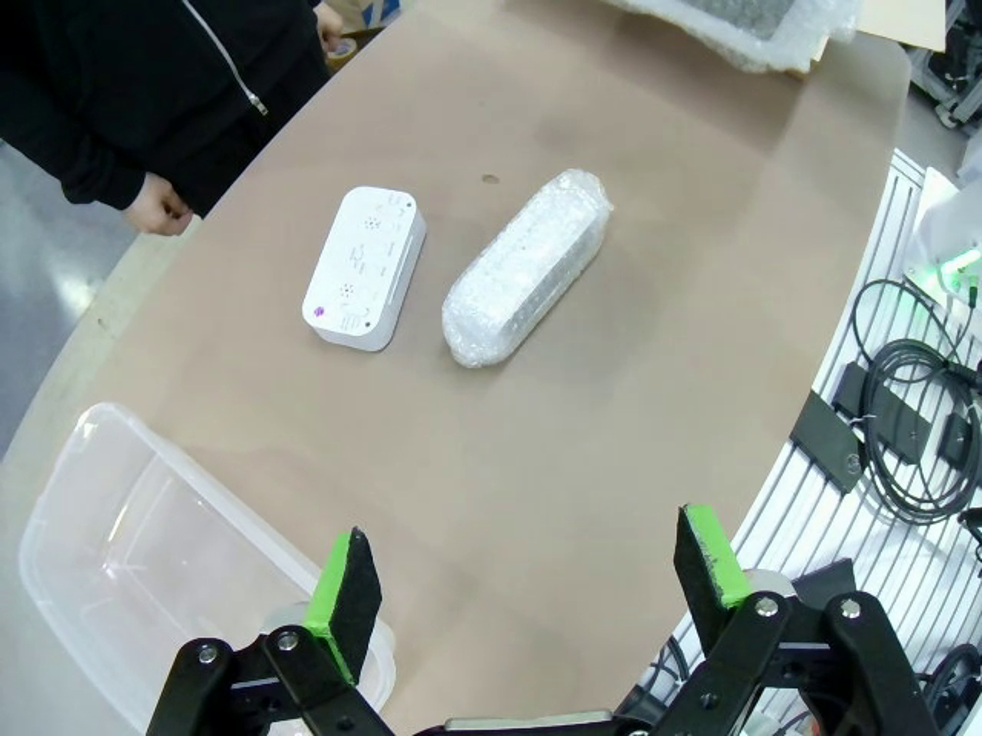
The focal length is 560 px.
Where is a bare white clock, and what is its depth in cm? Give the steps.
Pixel: (364, 269)
Endpoints: (320, 252), (408, 280)
Size in the image = sqrt((408 - 320)**2 + (280 - 252)**2) = 92 px
Physical size ~ 8.0 cm
Distance = focal length * physical size / size in the image = 560 * 8.0 / 92 = 48.7 cm
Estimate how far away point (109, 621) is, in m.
0.395
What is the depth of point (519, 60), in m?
0.546
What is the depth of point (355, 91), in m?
0.551
